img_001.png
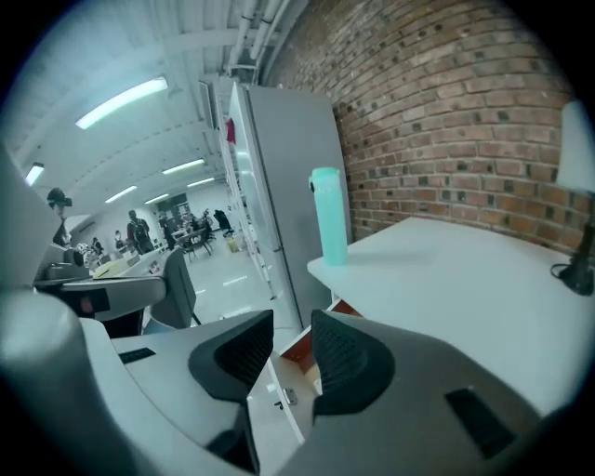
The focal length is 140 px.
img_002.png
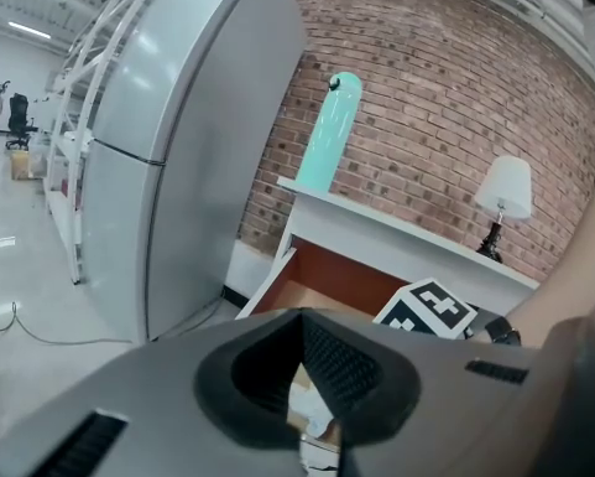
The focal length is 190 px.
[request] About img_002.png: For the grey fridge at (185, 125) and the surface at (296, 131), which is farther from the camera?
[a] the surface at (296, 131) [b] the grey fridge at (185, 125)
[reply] a
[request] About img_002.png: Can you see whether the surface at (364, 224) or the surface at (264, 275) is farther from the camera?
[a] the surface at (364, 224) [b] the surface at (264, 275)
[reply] b
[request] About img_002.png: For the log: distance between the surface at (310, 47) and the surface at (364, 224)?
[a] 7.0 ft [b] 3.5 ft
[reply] b
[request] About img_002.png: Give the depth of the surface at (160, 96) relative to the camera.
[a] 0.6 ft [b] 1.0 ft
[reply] b
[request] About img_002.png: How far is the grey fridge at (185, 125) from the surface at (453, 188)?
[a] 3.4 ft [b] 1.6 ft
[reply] a
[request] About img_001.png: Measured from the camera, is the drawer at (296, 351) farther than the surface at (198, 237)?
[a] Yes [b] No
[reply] b
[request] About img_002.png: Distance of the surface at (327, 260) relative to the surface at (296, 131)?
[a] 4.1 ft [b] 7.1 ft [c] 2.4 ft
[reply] c
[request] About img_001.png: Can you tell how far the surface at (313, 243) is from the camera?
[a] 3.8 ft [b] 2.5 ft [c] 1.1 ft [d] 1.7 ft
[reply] b
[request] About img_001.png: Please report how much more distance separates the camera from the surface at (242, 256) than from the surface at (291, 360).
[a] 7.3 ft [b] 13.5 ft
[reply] a
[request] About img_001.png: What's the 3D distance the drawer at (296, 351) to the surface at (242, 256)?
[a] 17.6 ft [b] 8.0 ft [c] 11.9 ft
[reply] b
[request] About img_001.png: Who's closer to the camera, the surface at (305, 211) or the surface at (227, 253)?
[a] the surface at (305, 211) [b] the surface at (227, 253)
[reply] a
